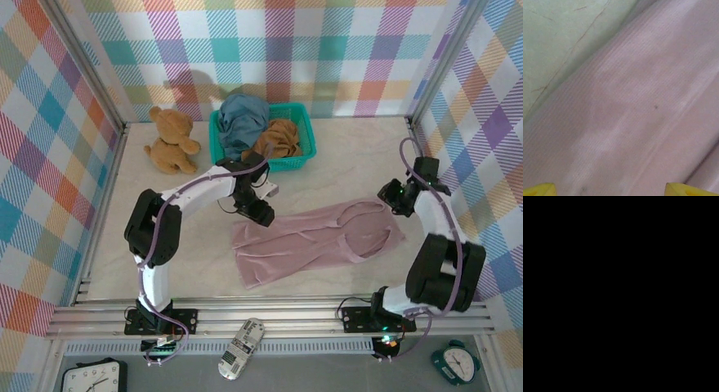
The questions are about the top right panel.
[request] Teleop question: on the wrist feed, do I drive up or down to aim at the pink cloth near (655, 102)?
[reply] up
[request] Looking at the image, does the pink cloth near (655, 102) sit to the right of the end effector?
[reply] yes
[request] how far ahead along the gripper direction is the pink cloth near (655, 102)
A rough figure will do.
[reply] approx. 63mm
